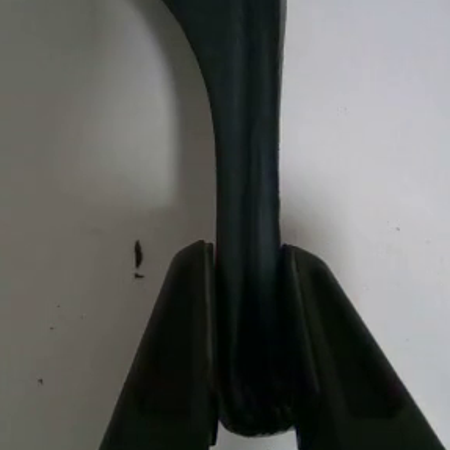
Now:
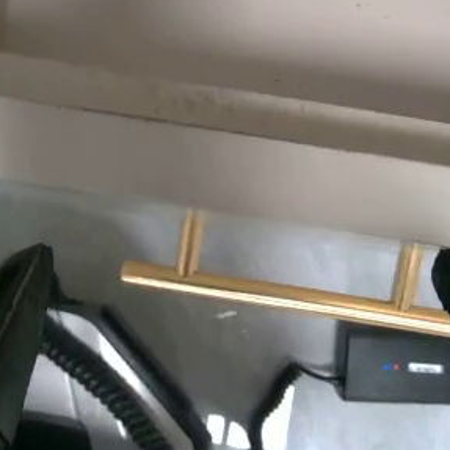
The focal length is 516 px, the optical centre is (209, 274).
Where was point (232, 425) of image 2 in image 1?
out of view
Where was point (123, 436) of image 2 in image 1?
out of view
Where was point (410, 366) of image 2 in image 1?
out of view
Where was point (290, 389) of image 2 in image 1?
out of view
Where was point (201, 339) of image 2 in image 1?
out of view
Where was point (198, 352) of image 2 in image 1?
out of view
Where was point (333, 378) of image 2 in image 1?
out of view
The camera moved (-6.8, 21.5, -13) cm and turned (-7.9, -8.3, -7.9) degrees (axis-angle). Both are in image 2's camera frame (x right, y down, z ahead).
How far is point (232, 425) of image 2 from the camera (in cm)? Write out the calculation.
In image 1: out of view, so can't triangulate
Depth ≈ 68.9 cm
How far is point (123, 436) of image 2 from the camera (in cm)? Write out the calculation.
In image 1: out of view, so can't triangulate
Depth ≈ 42.9 cm
